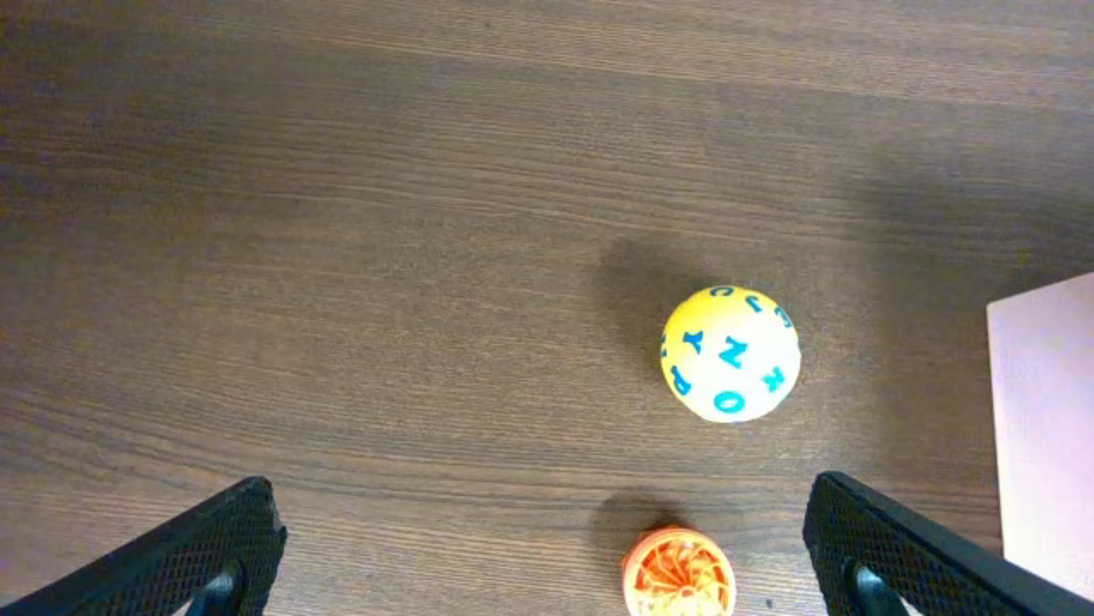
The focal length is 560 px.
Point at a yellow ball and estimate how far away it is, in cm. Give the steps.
Location: (730, 351)
Opposite edges: (662, 354), (799, 354)
Size in the image = 799 - 662 = 137 px
Physical size ~ 6.1 cm
Distance = focal length * physical size / size in the image = 560 * 6.1 / 137 = 24.9 cm
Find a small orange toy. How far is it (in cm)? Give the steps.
Location: (677, 572)
Opposite edges: (624, 571), (732, 571)
Size in the image = 732 - 624 = 108 px
Physical size ~ 5.1 cm
Distance = focal length * physical size / size in the image = 560 * 5.1 / 108 = 26.4 cm
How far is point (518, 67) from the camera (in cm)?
35.1
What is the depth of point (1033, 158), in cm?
33.8
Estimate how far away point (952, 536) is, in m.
0.069
